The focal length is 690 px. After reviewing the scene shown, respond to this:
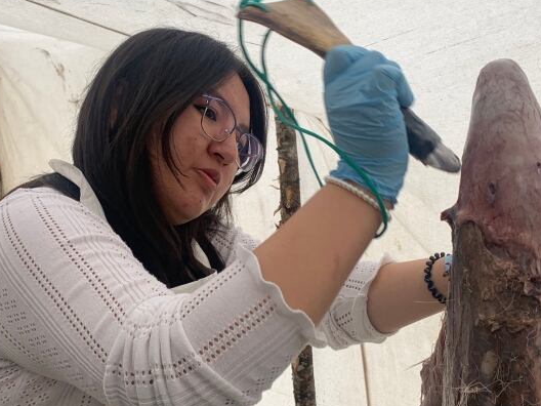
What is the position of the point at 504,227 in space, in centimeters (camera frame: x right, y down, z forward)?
(27, 3, 83)

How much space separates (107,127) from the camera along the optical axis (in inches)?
47.6

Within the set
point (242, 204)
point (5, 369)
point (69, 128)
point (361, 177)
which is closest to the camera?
point (361, 177)

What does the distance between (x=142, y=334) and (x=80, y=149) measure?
1.84 ft

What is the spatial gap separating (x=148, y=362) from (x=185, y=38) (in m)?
0.65

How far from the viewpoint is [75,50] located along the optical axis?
352 centimetres

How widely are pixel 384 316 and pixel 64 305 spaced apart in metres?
0.72

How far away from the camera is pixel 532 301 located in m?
0.82

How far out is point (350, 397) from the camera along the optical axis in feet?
9.67

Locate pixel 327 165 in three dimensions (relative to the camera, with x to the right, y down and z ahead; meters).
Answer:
(0.22, -0.14, 2.68)

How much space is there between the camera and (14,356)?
0.98 m

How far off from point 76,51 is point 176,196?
2612 millimetres

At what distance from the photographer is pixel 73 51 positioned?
354 centimetres

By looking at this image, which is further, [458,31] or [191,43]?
[458,31]

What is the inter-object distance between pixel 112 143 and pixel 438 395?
2.17 ft

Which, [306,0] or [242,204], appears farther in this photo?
[242,204]

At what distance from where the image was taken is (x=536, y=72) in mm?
1532

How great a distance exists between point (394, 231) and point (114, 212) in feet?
4.98

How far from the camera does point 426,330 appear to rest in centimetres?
257

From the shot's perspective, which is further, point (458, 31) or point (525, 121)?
point (458, 31)

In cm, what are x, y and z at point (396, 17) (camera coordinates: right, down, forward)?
(27, -40, 151)

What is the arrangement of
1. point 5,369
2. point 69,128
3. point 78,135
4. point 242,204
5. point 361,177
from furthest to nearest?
point 69,128
point 242,204
point 78,135
point 5,369
point 361,177

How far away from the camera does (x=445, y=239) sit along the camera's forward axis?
2234mm
